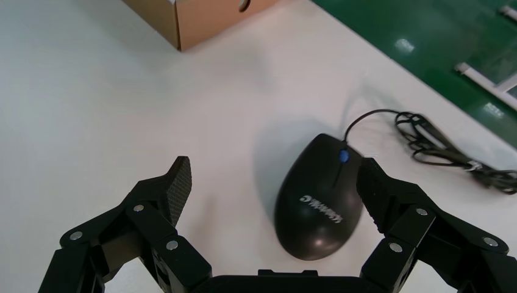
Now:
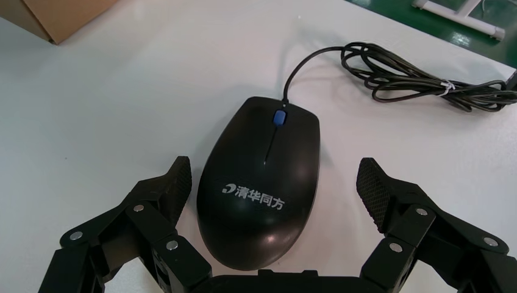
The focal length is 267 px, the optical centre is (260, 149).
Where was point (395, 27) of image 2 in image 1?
[442, 103]
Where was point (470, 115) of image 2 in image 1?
[488, 192]
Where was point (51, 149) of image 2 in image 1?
[172, 133]
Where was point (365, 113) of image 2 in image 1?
[403, 168]
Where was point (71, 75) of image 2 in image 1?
[189, 79]
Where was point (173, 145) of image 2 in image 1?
[257, 154]
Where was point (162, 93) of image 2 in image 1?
[253, 111]
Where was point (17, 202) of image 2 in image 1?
[148, 167]
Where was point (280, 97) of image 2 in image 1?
[342, 138]
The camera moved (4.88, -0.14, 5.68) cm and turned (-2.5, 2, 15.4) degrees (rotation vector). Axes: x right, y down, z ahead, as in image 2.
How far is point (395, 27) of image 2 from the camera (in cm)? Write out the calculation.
Match in image 1: (442, 103)
Lens distortion: small
With the camera's turn undone = (442, 103) rotated by (2.5, -2, -15.4) degrees = (411, 47)
Shift in y = 47 - 27 = 20 px
Pixels from centre = 47 - 149 = -102 px
Depth = (focal length · move down - pixels from centre · move ahead) / shift = (267 · (-0.14) - (-102) · 5.68) / 20 = (-37.38 - (-579.36)) / 20 = 541.98 / 20 = 27.1 cm
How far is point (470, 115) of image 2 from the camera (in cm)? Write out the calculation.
Match in image 1: (488, 192)
Lens distortion: small
With the camera's turn undone = (488, 192) rotated by (2.5, -2, -15.4) degrees = (474, 120)
Shift in y = 120 - 115 = 5 px, too small to triangulate
Depth ≈ 22.9 cm
